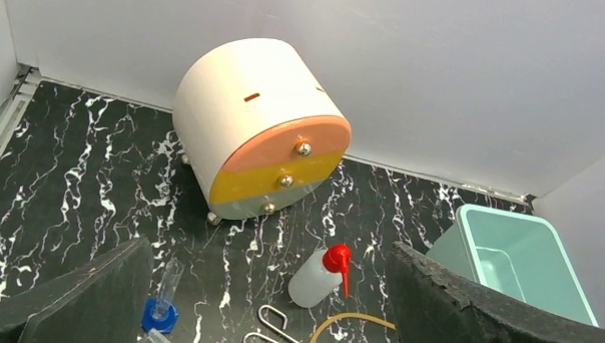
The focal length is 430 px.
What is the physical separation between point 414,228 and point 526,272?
0.718 ft

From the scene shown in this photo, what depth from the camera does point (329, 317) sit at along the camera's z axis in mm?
692

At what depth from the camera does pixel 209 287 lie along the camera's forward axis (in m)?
0.65

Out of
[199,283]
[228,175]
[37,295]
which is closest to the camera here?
[37,295]

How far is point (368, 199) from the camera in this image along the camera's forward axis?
888 millimetres

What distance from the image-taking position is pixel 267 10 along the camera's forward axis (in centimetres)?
71.5

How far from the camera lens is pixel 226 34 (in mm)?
743

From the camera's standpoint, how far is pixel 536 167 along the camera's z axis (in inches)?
39.93

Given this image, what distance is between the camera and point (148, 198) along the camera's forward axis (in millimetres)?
699

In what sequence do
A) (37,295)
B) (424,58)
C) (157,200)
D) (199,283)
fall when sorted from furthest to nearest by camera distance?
1. (424,58)
2. (157,200)
3. (199,283)
4. (37,295)

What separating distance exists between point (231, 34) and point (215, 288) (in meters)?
0.42

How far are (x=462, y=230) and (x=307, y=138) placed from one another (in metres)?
0.32

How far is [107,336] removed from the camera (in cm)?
10.6

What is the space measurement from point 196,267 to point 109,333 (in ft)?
1.88

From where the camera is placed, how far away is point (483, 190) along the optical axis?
105.3 cm

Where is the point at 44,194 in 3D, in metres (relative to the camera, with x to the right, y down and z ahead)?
(-0.397, 0.034, 0.636)

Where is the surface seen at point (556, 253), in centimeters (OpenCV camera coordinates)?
(45.0, 14.6, 78.7)

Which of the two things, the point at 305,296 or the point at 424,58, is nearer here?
the point at 305,296

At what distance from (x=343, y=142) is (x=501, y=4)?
343mm

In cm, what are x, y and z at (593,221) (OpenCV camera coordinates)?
(61.9, 10.7, 95.4)

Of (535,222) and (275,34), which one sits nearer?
(275,34)

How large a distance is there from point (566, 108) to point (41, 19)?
3.187ft
